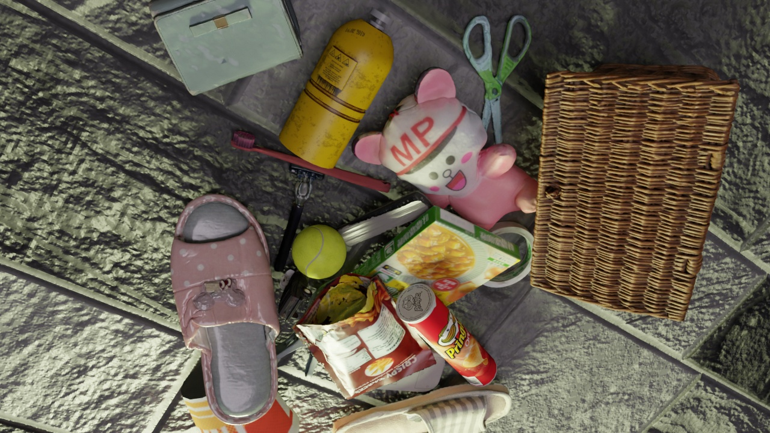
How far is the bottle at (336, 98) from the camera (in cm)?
57.9
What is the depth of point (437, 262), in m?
0.664
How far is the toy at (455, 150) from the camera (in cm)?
62.8
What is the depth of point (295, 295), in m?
0.649
